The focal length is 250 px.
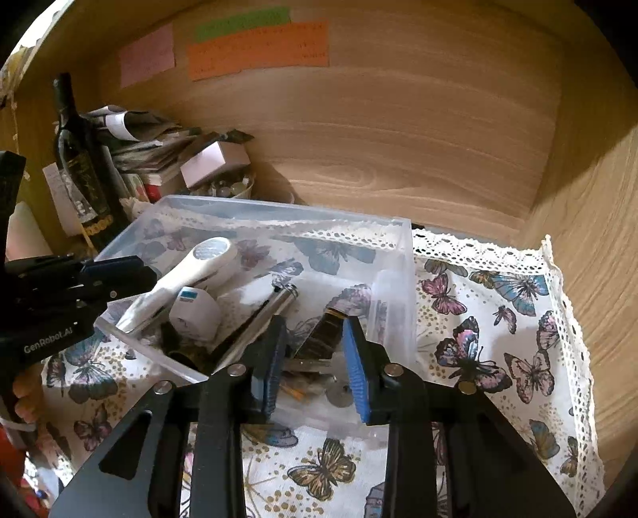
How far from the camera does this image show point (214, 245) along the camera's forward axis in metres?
0.225

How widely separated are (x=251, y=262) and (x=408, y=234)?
0.165 meters

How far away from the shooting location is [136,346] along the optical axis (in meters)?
0.105

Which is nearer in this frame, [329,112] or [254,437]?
[254,437]

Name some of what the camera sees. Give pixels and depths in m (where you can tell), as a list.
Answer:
- clear plastic bin (399,255)
- butterfly-print cloth (499,339): 0.177 m
- dark wine bottle (78,167)
- silver cylinder (275,303): 0.204 m
- dark lighter (325,331): 0.185 m

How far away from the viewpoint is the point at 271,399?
0.071m

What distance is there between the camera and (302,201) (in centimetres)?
36.4

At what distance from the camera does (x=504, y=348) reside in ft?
0.556

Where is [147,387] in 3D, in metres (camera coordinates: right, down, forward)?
(-0.137, 0.102, 0.151)

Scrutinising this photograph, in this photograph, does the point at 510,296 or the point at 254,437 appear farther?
the point at 510,296

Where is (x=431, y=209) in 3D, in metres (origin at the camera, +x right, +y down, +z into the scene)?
(0.170, -0.079, 0.319)

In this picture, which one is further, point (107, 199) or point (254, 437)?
point (107, 199)

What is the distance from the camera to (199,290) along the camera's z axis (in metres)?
0.179

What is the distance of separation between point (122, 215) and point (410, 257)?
371 millimetres

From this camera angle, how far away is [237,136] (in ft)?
0.945

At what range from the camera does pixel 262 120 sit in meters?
0.292

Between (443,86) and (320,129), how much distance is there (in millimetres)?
170

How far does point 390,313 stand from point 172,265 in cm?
24.3
